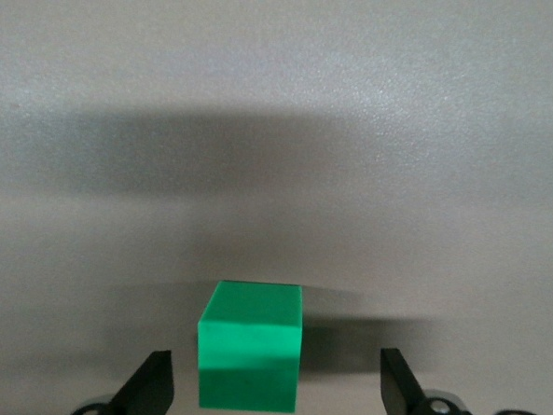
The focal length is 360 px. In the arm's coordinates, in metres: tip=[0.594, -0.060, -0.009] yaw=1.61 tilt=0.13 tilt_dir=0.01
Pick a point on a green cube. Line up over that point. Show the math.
Green cube: at (252, 321)
Spot straight below the gripper: (276, 356)
Gap right in the picture ≈ -0.006 m
Gap up in the picture ≈ 0.037 m
Picture right, in the arm's axes = (cos(yaw), sin(yaw)) = (cos(1.61), sin(1.61)) = (-0.039, 0.999)
Picture up, in the arm's axes = (-sin(yaw), cos(yaw)) = (-0.999, -0.039)
Move = gap right × picture right + gap up × picture up = -0.006 × (-0.039, 0.999) + 0.037 × (-0.999, -0.039) = (-0.037, -0.007) m
Goal = tip + move = (0.594, -0.060) + (-0.037, -0.007) = (0.557, -0.067) m
Length of the move = √((-0.037)² + (-0.007)²) = 0.038 m
Already lined up (within 0.02 m)? 0.038 ≥ 0.02, so no
